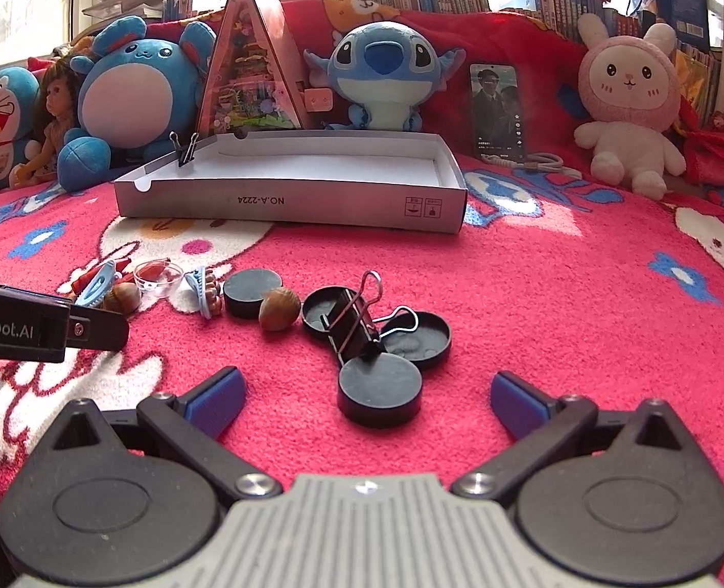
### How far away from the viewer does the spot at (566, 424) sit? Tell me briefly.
Estimated at 73 mm.

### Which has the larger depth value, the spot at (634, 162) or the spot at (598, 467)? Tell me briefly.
The more distant is the spot at (634, 162).

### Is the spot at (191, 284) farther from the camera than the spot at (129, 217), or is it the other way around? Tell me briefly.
It's the spot at (129, 217).

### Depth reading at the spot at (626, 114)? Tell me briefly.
Roughly 389 mm.

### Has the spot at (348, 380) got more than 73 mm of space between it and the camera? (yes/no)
Yes

